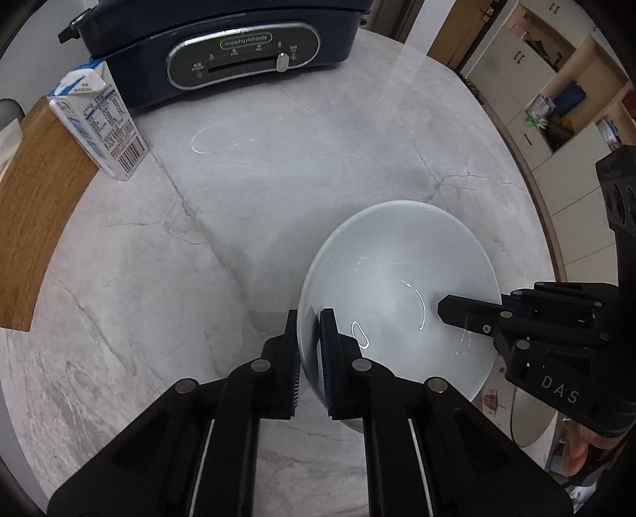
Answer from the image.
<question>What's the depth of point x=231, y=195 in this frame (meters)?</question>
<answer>Approximately 0.184 m</answer>
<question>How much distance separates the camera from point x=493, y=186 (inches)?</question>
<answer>Approximately 9.6 in</answer>
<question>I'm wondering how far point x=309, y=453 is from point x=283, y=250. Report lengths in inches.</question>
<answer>Approximately 6.0 in</answer>
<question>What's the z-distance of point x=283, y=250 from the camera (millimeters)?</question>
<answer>Approximately 177 mm</answer>
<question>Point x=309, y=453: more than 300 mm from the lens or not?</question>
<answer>No</answer>
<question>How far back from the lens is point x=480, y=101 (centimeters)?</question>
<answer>Approximately 171.8 cm</answer>
